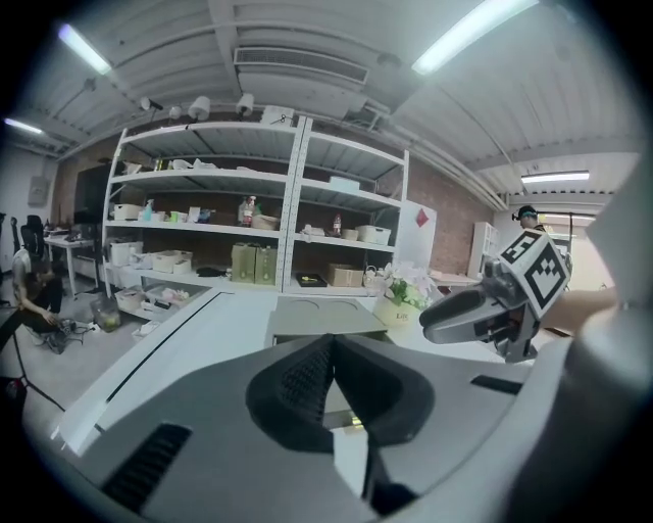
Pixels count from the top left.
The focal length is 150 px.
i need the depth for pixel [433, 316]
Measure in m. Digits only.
0.200

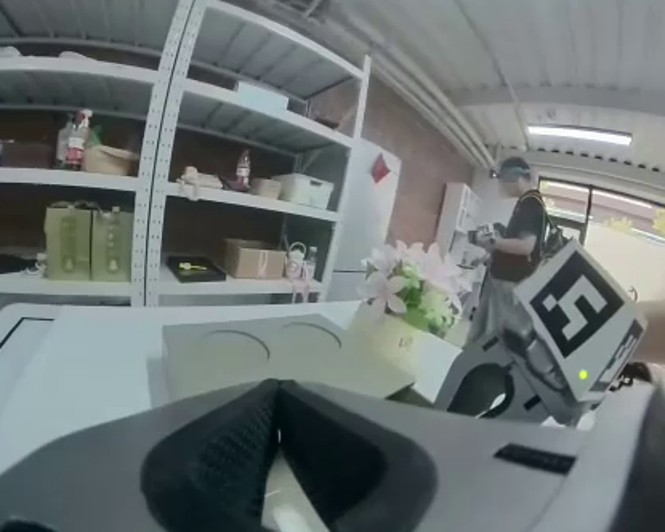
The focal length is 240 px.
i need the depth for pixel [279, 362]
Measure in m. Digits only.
0.237

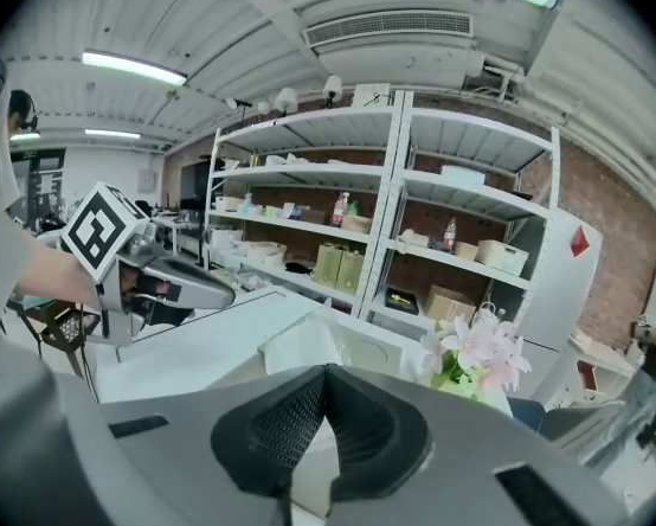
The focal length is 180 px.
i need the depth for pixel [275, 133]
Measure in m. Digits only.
1.499

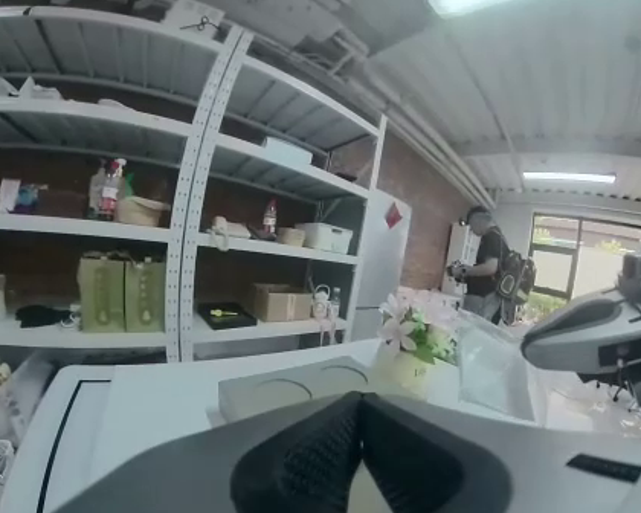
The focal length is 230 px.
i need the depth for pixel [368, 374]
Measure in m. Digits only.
0.349

